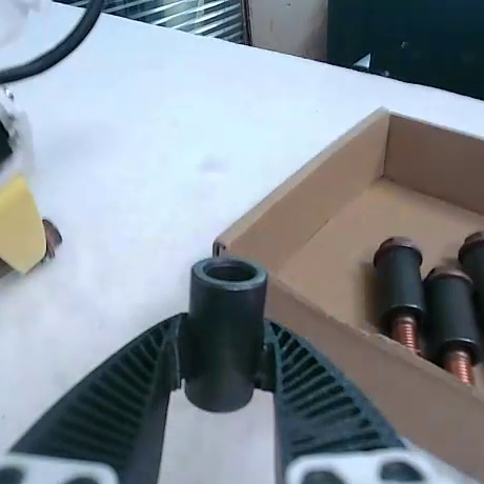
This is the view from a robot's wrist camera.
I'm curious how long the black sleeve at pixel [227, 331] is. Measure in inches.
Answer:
1.6 inches
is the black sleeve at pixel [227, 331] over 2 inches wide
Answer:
No
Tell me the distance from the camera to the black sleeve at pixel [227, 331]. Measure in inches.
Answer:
4.6 inches
